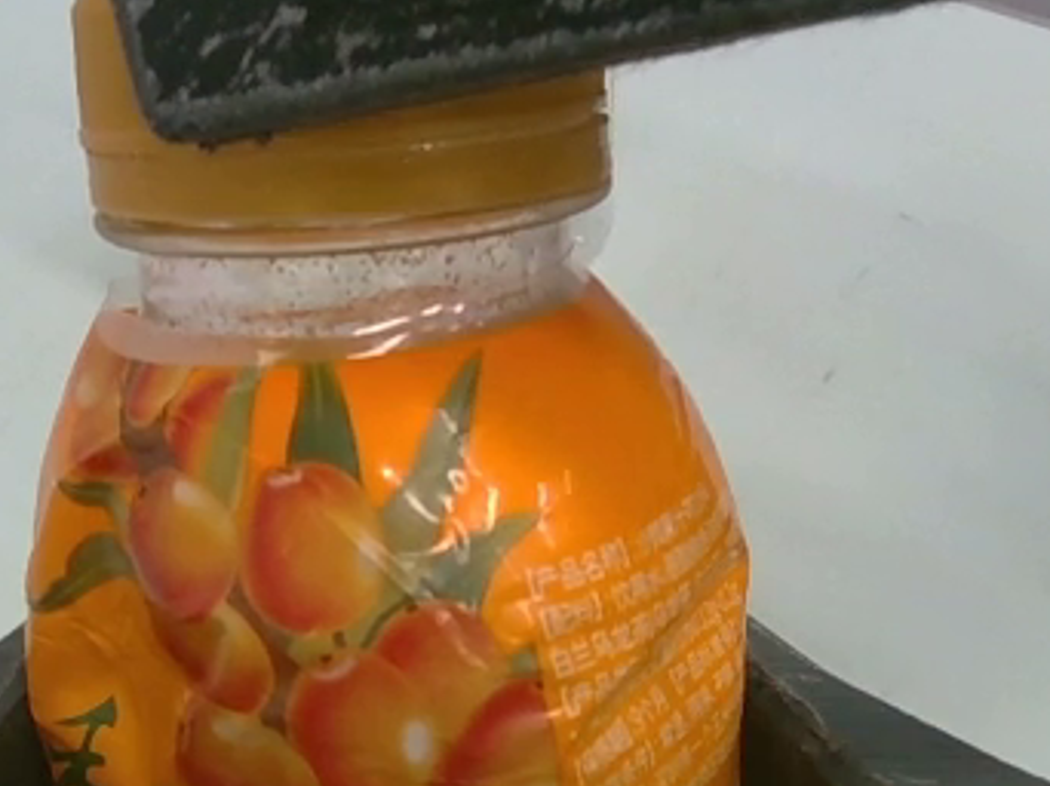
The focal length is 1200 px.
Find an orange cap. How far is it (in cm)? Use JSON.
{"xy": [492, 151], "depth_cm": 8.7}
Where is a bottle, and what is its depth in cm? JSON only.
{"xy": [391, 566], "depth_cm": 8.4}
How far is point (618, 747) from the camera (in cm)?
8.8
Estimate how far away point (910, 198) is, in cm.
56.2
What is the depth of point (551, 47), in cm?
6.7
